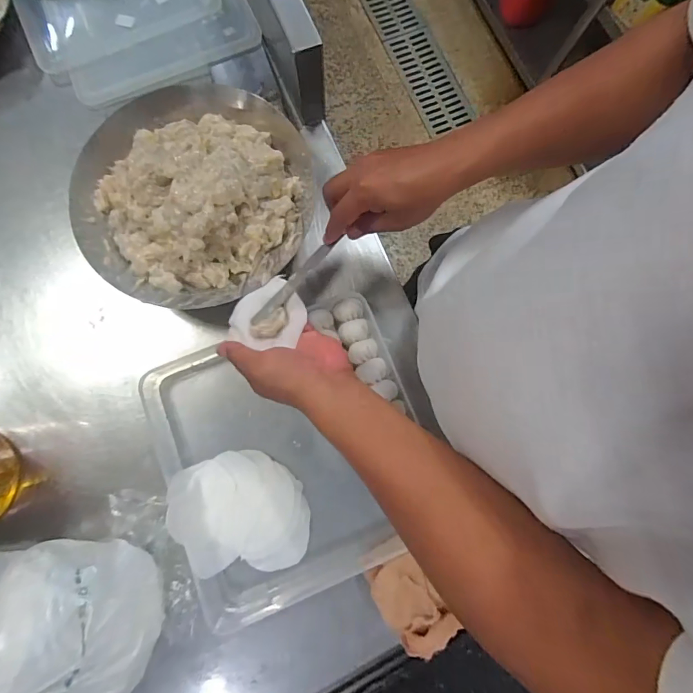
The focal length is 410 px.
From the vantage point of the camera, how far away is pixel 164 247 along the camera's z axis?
48.6cm

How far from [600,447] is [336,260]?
422mm

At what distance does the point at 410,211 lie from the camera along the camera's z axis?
38.9cm

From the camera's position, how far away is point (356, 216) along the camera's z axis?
1.348ft

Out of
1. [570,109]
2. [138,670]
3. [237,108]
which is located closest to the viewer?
[570,109]

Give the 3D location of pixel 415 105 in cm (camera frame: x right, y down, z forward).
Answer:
(26.4, -94.3, 149.2)

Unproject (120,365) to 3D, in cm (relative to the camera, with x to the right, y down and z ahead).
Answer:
(-29.8, 1.9, 53.8)

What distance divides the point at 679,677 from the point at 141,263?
21.52 inches

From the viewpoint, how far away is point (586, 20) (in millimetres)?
1021

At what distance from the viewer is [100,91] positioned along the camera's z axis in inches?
22.35

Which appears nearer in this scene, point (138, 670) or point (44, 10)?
point (138, 670)

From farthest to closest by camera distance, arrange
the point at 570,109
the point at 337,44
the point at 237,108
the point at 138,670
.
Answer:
the point at 337,44 → the point at 237,108 → the point at 138,670 → the point at 570,109

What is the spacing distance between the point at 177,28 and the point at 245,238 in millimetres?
394

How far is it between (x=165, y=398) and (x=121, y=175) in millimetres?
295

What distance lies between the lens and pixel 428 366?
0.425 metres

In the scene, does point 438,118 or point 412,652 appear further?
point 438,118

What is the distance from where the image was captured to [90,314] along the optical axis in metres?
0.547

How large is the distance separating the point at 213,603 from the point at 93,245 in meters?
0.438

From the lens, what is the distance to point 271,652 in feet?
1.730

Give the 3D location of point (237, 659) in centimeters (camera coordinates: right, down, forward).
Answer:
(-12.8, 35.0, 52.5)

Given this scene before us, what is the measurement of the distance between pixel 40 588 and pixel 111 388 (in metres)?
0.216

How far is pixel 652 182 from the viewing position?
0.613 feet

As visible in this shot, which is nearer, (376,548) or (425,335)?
(425,335)
